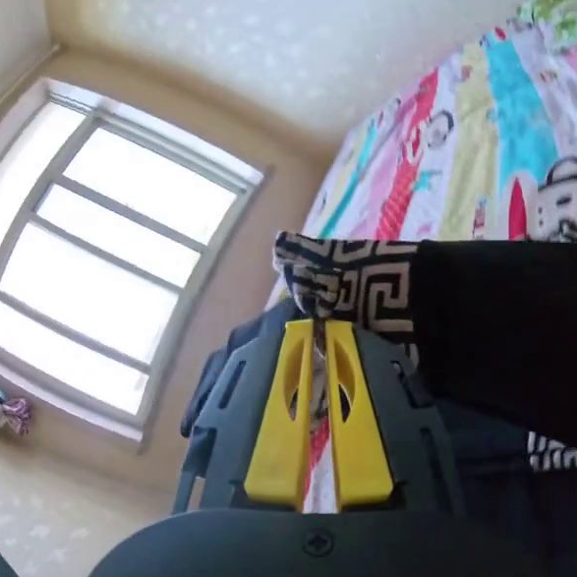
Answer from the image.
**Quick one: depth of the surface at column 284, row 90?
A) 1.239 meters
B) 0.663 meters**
A)

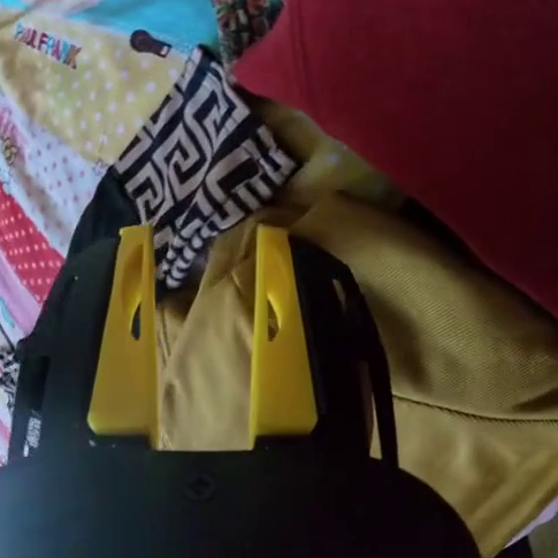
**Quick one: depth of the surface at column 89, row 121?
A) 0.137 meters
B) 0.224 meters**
B)

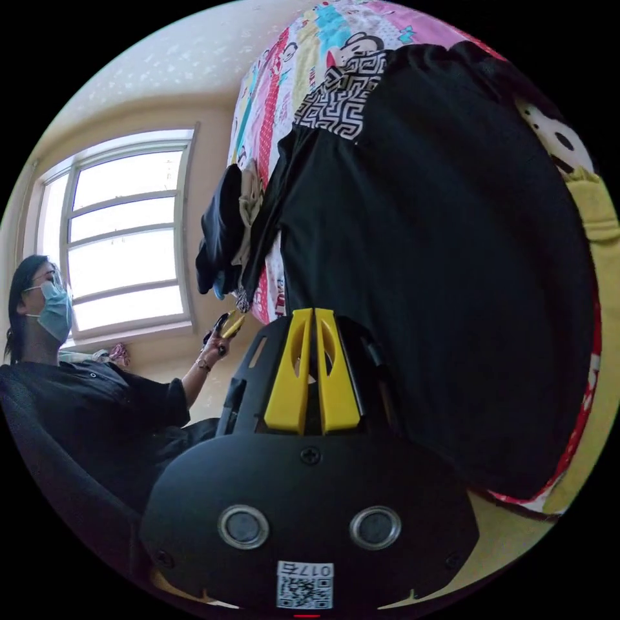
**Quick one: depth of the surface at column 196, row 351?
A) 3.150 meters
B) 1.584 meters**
B)

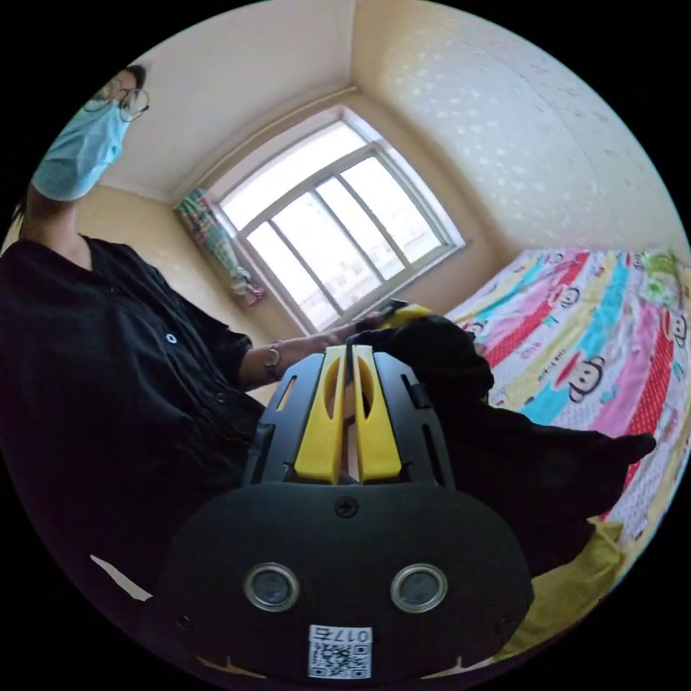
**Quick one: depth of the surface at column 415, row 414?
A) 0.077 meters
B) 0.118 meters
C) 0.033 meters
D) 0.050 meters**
A)

